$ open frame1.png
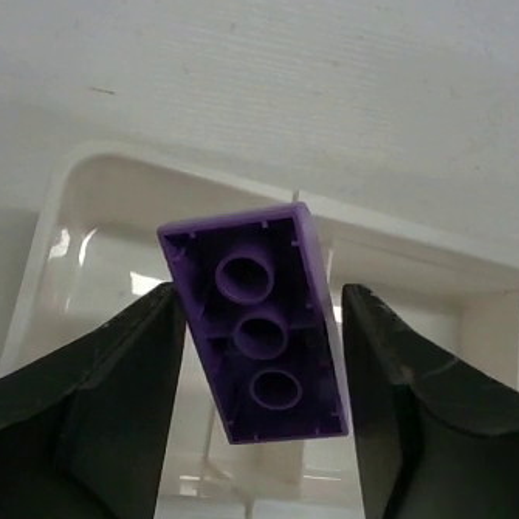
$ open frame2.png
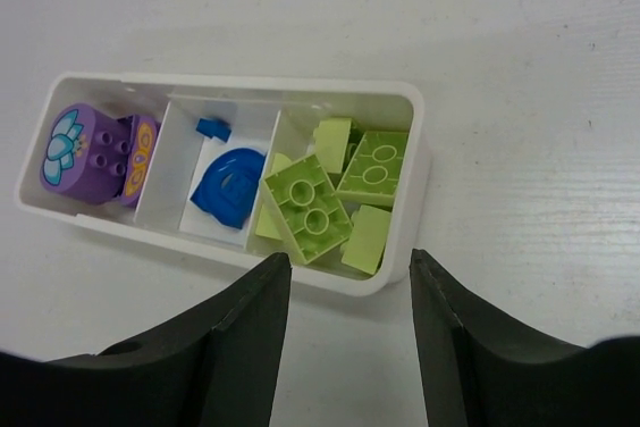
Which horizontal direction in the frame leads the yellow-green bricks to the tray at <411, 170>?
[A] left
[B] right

B

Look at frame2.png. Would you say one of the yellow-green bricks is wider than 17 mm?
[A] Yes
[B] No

A

